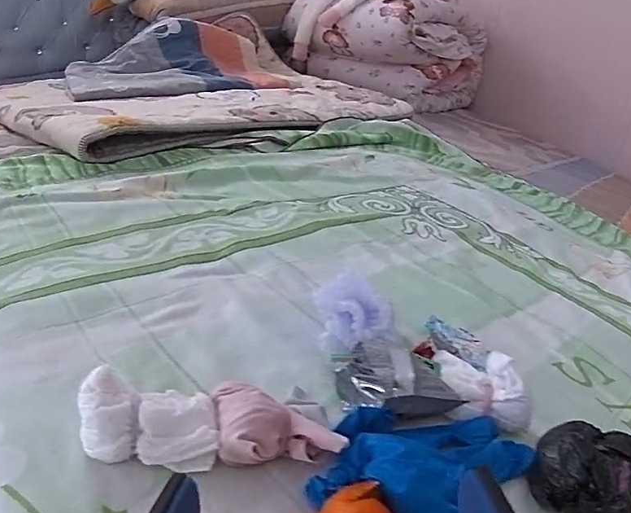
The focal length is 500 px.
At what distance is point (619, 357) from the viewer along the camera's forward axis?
0.436 m

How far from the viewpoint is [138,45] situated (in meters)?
1.429

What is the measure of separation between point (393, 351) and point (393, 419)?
0.143 ft

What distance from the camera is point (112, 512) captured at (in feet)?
0.708

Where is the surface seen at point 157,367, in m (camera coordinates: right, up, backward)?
(-0.110, -0.074, -0.328)

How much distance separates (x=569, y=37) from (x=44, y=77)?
6.186ft

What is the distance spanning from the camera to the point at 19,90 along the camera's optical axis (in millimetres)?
1168

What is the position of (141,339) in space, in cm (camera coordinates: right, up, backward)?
(-13.0, -5.8, -35.5)

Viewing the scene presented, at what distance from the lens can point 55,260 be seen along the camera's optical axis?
0.440 meters

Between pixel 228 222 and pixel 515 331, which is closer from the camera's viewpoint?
pixel 515 331

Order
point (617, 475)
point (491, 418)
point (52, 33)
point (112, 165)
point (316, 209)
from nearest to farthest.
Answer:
point (617, 475), point (491, 418), point (316, 209), point (112, 165), point (52, 33)

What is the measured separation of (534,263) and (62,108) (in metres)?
0.964

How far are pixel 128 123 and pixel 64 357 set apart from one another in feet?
1.730

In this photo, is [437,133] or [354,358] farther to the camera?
[437,133]

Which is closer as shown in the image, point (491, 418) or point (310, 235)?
point (491, 418)

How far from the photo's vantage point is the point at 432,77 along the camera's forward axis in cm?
157.7

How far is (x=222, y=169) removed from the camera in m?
0.727

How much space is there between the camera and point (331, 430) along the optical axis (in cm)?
28.0

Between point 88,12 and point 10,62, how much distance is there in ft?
1.151

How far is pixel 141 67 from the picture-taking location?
1388mm

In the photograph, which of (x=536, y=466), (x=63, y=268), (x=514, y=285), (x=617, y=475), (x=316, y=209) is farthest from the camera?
(x=316, y=209)

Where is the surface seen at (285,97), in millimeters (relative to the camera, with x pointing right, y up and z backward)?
(-72, 390, -1175)

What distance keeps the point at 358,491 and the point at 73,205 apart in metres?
0.487
